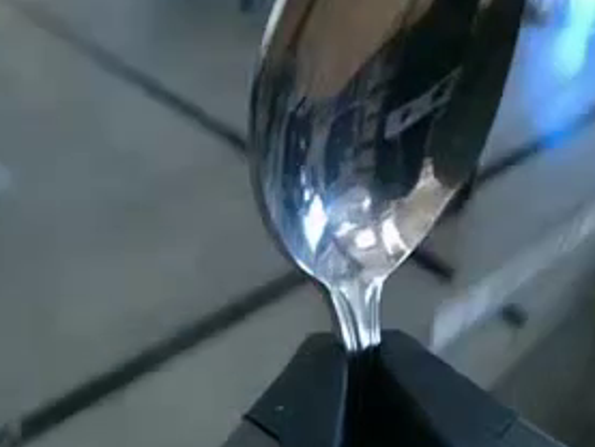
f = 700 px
What's the range from the camera to the shiny silver spoon seen at <387, 71> in m?
Answer: Its depth is about 0.09 meters.
What's the range from the camera to the spot at <355, 293> in m?
Answer: Its depth is about 0.10 meters.
What's the range from the camera to the spot at <119, 29> in m?
Answer: Its depth is about 3.67 meters.
What's the range from the camera to the spot at <301, 246> in m?
Answer: Its depth is about 0.09 meters.
What's the range from the camera to the spot at <164, 254> in m?
Answer: Its depth is about 2.12 meters.
What's the range from the camera to the spot at <175, 188> in m?
Answer: Its depth is about 2.43 meters.
Is the spot at <218, 172> set back farther from the camera than the spot at <175, 99>? Reply YES or NO.
Answer: NO
